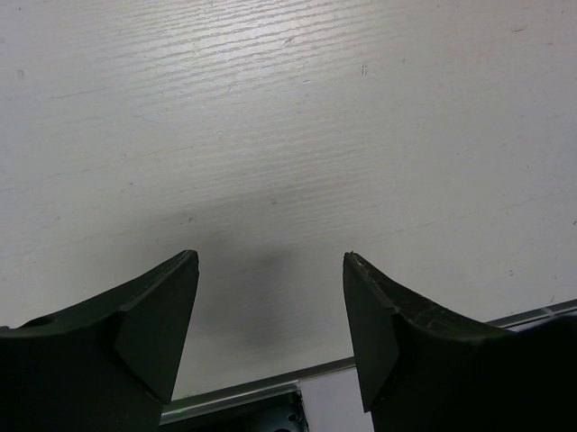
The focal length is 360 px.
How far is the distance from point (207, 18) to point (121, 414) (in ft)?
0.648

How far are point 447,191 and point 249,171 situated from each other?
13.7 cm

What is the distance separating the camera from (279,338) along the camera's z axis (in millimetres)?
259

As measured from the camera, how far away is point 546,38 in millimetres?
224

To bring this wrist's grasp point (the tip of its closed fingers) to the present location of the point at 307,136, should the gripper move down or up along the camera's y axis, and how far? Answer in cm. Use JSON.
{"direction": "up", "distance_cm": 6.9}

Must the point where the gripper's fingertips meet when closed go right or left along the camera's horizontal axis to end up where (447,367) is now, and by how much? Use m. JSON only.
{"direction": "right", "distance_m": 0.031}

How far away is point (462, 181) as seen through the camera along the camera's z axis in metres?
0.243

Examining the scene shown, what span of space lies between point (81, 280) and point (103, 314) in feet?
0.576

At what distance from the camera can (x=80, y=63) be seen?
19.7 centimetres

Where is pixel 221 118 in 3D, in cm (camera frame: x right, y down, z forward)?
(-3.6, -6.1, 21.4)

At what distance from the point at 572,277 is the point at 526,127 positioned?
0.131 metres

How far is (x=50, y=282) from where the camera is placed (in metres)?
0.228

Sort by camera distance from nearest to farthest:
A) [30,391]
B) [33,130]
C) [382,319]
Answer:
[30,391], [382,319], [33,130]

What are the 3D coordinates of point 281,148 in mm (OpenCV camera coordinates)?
(0, -45, 223)

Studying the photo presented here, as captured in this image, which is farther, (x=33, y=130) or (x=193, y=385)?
(x=193, y=385)

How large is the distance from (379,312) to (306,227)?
0.148m

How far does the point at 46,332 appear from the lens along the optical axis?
65 mm

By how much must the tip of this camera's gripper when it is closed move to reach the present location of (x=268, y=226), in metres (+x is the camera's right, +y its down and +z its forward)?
(-0.004, -0.012, 0.086)

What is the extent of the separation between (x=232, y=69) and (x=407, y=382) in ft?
0.622

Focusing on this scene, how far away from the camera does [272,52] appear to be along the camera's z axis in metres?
0.207

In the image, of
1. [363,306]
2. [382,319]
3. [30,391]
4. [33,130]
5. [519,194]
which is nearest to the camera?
[30,391]

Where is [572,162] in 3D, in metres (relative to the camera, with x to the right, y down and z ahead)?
(0.207, -0.041, 0.249)

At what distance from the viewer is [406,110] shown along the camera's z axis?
225mm

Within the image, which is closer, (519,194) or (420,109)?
(420,109)

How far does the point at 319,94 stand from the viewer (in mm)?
217

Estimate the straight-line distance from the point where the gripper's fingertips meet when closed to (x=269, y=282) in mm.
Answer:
100

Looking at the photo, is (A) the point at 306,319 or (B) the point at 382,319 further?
(A) the point at 306,319
